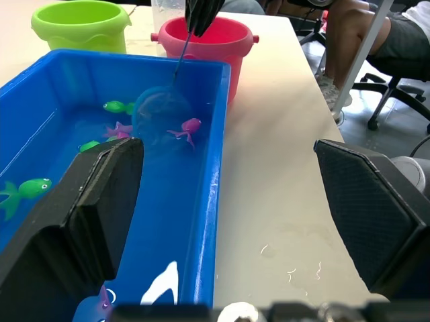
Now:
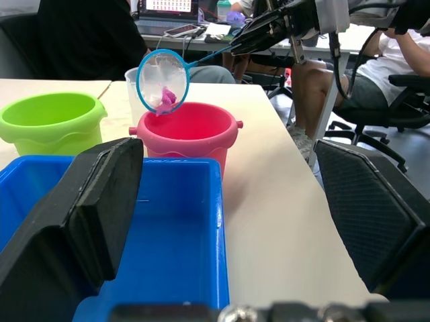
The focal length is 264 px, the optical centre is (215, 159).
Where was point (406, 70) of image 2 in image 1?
out of view
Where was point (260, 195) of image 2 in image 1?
[269, 111]
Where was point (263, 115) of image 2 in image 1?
[286, 45]
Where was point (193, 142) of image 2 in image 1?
[208, 46]
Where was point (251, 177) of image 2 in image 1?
[264, 96]
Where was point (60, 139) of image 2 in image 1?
[89, 40]
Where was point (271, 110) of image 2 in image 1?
[295, 41]
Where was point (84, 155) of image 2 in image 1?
on the gripper
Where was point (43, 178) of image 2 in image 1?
[74, 71]
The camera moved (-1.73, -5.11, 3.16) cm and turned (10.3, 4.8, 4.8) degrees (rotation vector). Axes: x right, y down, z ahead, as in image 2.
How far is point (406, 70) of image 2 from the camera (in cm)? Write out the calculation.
Same point in image 1: out of view, so can't triangulate
Depth by eye ≈ 123.1 cm
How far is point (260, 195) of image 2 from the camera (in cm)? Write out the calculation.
Same point in image 1: (269, 111)
Lens distortion: small
With the camera's turn undone = (269, 111) rotated by (-10.3, -4.8, -4.8) degrees = (243, 156)
Shift in y = 156 - 195 = -39 px
Pixels from centre = 156 - 159 = -3 px
Depth = (focal length * move down - pixels from centre * move ahead) / shift = (264 * (-5.11) - (-3) * 3.16) / (-39) = (-1349.04 - (-9.48)) / (-39) = -1339.56 / (-39) = 34.3 cm
